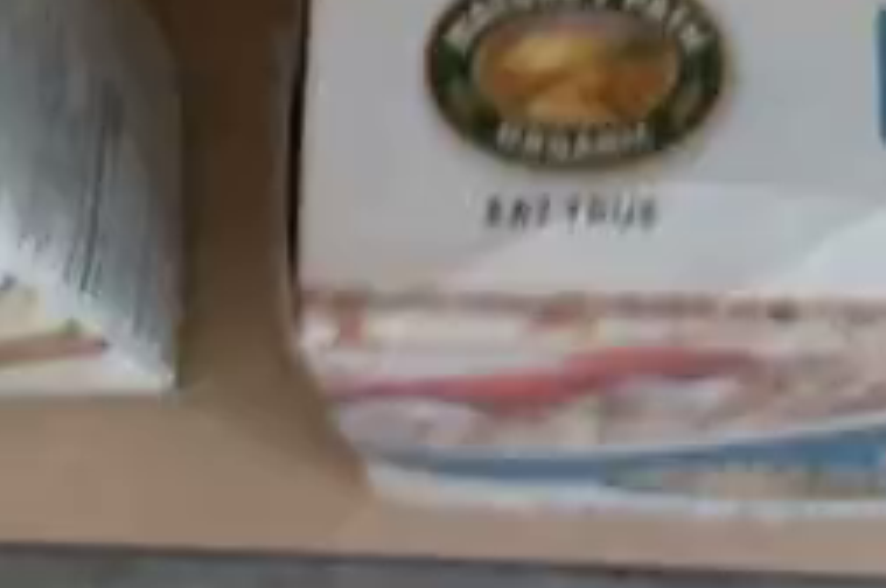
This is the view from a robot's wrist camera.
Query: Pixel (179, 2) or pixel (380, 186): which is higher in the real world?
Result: pixel (380, 186)
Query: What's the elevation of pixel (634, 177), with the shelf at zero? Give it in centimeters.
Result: 20.6 cm
